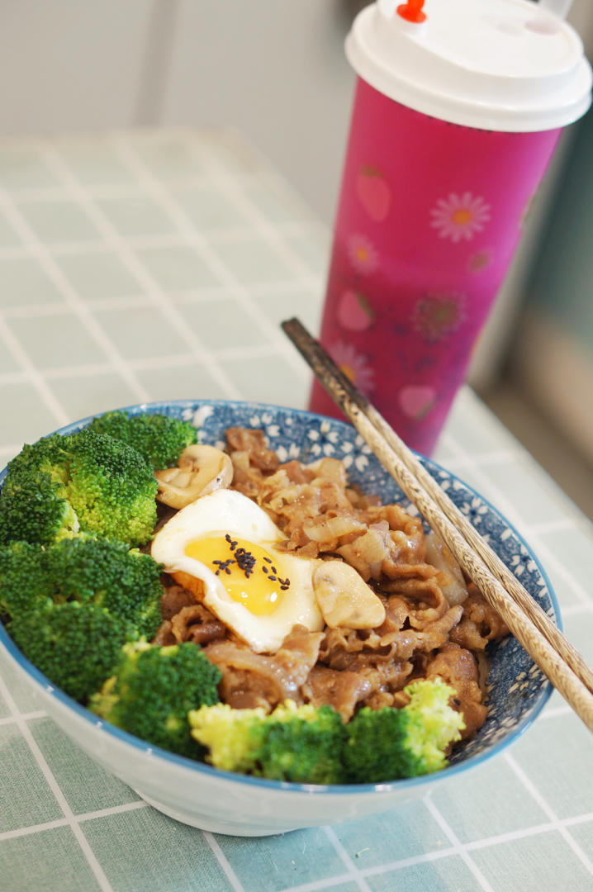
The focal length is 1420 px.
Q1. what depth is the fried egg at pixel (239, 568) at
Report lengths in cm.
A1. 44.9 centimeters

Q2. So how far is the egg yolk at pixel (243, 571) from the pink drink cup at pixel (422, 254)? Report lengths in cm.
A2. 15.6 centimeters

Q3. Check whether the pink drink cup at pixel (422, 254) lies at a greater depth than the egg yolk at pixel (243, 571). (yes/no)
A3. yes

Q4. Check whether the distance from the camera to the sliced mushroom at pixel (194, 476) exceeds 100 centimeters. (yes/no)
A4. no

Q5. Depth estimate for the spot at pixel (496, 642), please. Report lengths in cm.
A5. 46.7 centimeters

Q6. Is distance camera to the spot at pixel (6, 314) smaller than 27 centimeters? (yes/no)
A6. no

